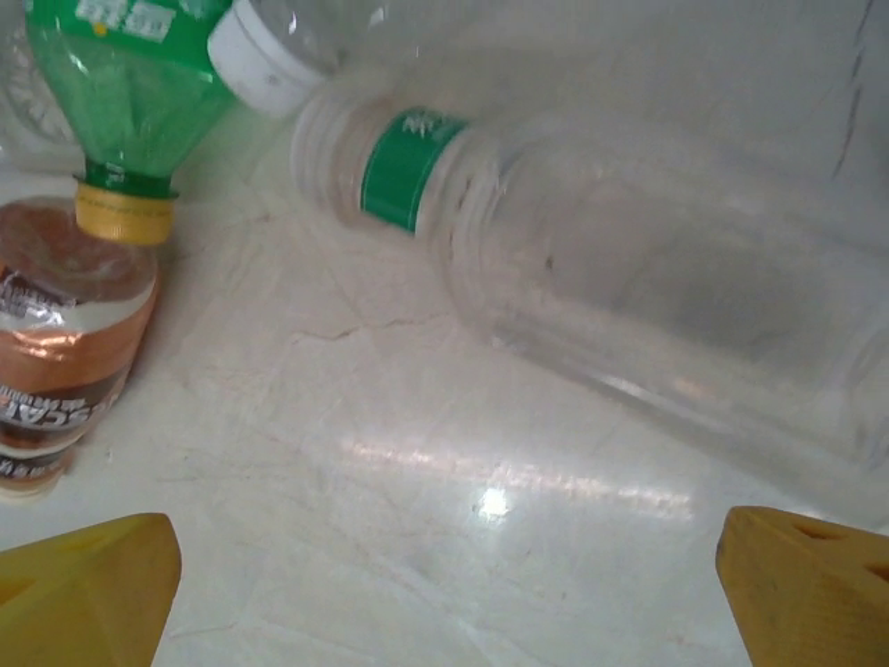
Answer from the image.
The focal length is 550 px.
Forward gap along the approach axis between gripper tips and the crushed green bottle at (134, 82)?
A. 10.9 centimeters B. 5.2 centimeters C. 22.9 centimeters
-> A
Move the jaws to point at the brown bottle at (78, 292): how far each way?
A. left by 12.4 centimeters, up by 0.5 centimeters B. right by 12.4 centimeters, up by 0.5 centimeters
-> A
Give the along-axis distance from the fingertip plane to the brown bottle at (78, 292).
A. 17.3 centimeters B. 10.2 centimeters
-> B
Please say whether the crushed green bottle at (134, 82) lies to the right of the robot's hand.
A. Yes B. No
-> B
vertical distance from gripper axis to the crushed green bottle at (134, 82) (end-effector frame)?
A. up by 6.9 centimeters B. down by 6.9 centimeters
-> A
